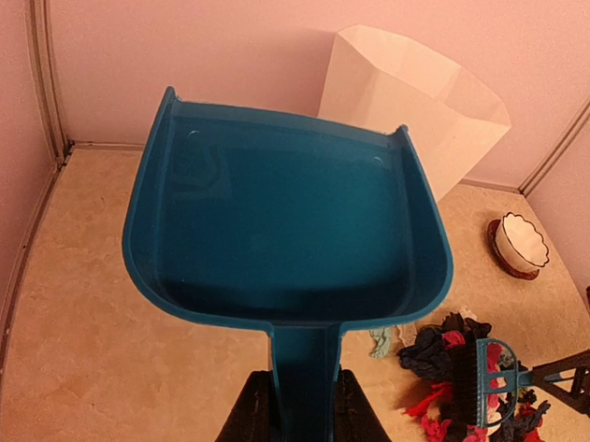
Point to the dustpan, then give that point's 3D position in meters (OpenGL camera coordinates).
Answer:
(286, 221), at (-0.003, 0.000, -0.129)

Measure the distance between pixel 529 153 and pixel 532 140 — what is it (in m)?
0.05

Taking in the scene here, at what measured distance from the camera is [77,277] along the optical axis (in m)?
0.36

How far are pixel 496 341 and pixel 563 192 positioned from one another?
714 mm

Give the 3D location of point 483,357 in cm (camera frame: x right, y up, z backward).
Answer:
(21.3, -15.4, -30.9)

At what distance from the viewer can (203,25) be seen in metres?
0.41

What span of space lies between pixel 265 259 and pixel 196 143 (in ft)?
0.20

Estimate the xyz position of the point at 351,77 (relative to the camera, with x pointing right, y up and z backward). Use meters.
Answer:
(0.054, 0.139, -0.296)

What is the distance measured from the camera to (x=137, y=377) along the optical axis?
12.11 inches

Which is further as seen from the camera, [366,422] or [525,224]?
[525,224]

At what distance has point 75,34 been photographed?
0.37 meters

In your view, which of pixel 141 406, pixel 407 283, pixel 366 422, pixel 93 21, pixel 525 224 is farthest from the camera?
pixel 525 224

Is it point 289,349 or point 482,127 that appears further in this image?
point 482,127

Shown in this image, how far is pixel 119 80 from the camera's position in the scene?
0.45 metres

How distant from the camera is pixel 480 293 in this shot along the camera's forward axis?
51.5cm

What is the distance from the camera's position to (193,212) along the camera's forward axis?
122 millimetres

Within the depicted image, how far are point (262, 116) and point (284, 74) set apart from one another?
399 mm

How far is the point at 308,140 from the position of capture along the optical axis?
0.493 feet
